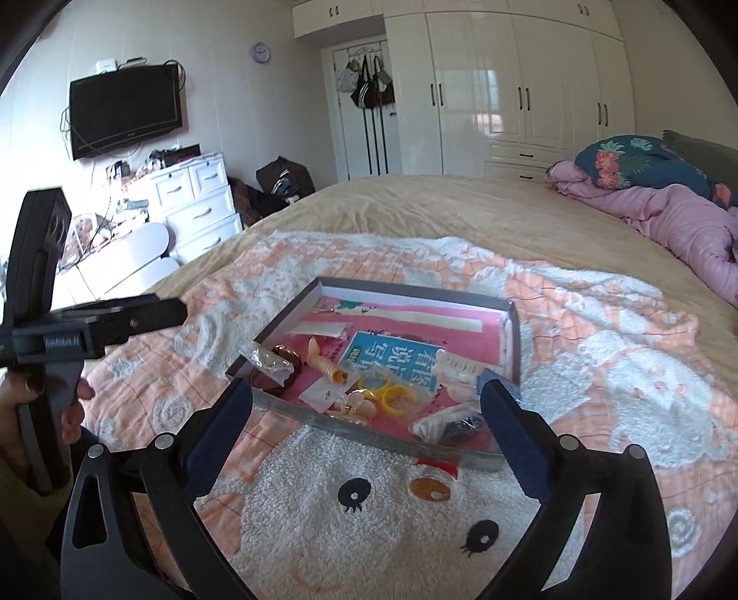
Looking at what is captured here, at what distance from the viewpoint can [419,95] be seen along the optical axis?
2027 mm

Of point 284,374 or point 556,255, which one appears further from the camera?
point 556,255

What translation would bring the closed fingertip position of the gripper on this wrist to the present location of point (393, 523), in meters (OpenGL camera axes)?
(0.020, -0.137, -0.045)

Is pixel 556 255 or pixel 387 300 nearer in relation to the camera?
pixel 387 300

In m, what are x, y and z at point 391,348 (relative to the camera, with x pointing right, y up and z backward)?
(0.031, -0.055, -0.346)

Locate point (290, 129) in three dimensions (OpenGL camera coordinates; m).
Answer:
(-0.750, 1.707, -2.335)

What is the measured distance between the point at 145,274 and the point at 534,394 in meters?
1.478

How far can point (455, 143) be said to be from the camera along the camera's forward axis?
2181 mm

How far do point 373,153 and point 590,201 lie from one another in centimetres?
267.5

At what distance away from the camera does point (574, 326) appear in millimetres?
320

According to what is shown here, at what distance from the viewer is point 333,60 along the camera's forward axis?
2459 millimetres

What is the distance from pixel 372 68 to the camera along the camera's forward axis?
7.900 feet

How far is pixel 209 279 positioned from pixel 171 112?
1.507 meters

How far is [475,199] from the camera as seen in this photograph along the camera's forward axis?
3.328 ft

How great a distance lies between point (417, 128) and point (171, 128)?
80.34 inches

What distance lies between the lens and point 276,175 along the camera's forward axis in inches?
83.29

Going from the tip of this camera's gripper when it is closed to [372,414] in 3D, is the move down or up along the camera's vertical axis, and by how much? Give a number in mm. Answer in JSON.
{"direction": "down", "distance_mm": 69}

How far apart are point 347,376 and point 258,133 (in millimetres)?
2435

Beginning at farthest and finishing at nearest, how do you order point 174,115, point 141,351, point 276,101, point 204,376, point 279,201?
point 276,101
point 279,201
point 174,115
point 141,351
point 204,376

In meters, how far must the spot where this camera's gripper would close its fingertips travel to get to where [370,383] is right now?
0.177

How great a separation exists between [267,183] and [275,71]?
118.9cm

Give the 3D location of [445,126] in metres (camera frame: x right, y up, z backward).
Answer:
(0.715, 1.598, -2.126)

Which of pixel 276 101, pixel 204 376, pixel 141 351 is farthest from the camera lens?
pixel 276 101

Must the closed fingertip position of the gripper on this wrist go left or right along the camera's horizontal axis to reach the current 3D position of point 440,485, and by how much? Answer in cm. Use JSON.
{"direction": "right", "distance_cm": 6.2}

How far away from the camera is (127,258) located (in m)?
0.935

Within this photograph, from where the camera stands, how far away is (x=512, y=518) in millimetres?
157

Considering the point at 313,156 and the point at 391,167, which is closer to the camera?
the point at 313,156
